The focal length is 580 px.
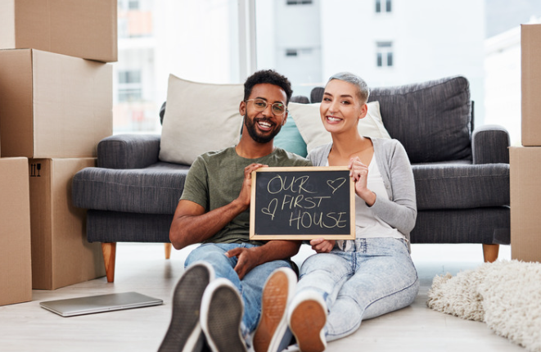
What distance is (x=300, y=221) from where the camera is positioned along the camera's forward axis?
1825 mm

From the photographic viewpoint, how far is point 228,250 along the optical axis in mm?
1791

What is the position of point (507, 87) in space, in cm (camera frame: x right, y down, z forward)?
(138, -52, 338)

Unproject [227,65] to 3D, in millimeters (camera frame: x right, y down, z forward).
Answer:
(-270, -699, 3701)

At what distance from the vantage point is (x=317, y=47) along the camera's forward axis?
358 cm

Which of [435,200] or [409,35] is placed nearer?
[435,200]

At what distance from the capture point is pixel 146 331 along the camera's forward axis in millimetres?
1671

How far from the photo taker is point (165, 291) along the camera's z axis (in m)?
2.26

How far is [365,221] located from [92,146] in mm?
1338

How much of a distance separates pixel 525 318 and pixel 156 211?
1.39 meters

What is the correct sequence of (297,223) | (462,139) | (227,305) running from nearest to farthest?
(227,305)
(297,223)
(462,139)

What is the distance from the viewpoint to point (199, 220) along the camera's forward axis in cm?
181

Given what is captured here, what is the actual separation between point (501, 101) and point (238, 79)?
1.57 metres

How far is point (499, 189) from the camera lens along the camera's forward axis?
216 cm

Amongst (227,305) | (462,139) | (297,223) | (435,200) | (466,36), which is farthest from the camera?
(466,36)

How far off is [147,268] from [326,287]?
151 centimetres

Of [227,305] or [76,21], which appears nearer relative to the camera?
[227,305]

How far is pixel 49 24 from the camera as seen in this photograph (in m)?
2.40

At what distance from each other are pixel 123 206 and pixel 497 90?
7.44 ft

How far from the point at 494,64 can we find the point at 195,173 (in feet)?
7.27

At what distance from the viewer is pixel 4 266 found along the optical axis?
2.04 m

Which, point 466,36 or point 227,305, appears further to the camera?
point 466,36

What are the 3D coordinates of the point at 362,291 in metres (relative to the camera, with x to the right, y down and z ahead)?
(0.26, 0.32, 1.61)
